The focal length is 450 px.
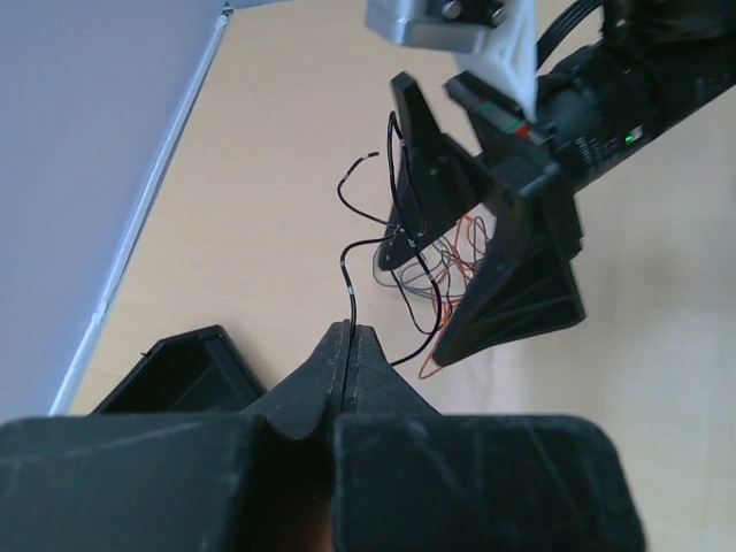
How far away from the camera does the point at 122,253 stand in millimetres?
629

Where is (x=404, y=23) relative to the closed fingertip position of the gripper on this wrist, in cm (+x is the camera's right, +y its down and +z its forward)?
(1.7, -10.7, 0.8)

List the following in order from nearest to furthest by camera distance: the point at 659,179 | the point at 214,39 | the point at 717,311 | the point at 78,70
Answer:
1. the point at 717,311
2. the point at 659,179
3. the point at 78,70
4. the point at 214,39

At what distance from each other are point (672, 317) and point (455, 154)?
24.0 centimetres

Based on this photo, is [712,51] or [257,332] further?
[257,332]

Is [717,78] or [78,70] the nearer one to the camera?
[717,78]

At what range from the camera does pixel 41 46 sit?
0.516m

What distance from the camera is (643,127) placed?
0.199m

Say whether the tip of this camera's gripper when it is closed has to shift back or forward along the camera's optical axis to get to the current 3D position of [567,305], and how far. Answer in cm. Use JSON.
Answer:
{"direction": "forward", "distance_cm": 6.5}

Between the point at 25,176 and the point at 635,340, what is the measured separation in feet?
2.159

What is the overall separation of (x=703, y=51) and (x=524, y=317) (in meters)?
0.136

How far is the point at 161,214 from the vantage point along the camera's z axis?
625mm

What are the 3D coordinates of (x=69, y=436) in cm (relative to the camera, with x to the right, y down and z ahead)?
(-2.3, 1.2, 3.4)

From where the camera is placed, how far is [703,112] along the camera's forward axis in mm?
407

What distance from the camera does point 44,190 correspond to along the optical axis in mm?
537

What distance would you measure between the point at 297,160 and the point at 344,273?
0.184 meters

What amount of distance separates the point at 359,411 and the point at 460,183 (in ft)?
0.733

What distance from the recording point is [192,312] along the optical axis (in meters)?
0.543

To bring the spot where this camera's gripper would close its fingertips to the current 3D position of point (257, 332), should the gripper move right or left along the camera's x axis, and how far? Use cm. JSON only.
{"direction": "left", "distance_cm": 12.1}

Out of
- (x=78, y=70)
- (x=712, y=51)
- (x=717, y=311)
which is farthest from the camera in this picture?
(x=78, y=70)

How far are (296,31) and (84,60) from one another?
0.282 meters

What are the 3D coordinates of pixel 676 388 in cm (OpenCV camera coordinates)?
(23.5, 8.1, 34.3)

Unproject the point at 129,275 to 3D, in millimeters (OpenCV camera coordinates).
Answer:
(-328, -10, 606)

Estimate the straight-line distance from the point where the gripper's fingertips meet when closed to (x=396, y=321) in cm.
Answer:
29.8

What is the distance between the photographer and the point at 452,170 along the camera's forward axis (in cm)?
26.9

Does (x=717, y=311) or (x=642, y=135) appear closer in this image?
(x=642, y=135)

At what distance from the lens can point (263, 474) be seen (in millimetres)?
42
